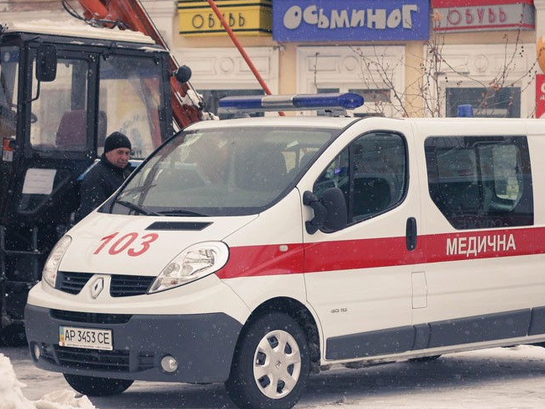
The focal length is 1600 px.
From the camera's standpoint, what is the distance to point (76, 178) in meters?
13.2

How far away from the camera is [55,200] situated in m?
13.0

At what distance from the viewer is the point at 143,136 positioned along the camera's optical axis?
45.2ft

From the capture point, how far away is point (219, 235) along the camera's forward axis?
9.94 m

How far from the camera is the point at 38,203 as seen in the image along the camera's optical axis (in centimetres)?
1297

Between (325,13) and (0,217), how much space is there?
46.4 feet

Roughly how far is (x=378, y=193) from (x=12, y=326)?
4646 millimetres

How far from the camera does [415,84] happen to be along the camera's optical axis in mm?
25964

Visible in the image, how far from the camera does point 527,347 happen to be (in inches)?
579

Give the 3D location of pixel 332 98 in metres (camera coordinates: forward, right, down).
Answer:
(11.35, 0.43, -0.76)

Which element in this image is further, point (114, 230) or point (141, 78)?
point (141, 78)

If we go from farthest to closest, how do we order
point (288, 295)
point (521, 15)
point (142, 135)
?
point (521, 15) > point (142, 135) > point (288, 295)

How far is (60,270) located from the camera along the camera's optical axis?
10.4 meters

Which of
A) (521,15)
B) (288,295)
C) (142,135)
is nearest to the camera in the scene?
(288,295)

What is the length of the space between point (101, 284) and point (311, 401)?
1704 mm

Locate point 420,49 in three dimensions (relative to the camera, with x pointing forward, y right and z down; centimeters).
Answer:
(2623, 244, -256)

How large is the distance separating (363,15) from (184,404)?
16.3 meters

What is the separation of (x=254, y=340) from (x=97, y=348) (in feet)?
3.23

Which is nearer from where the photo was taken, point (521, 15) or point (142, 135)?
point (142, 135)

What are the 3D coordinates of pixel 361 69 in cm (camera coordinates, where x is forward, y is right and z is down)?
(2643, 147, -224)

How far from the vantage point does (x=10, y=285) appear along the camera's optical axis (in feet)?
42.1

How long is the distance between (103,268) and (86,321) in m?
0.35
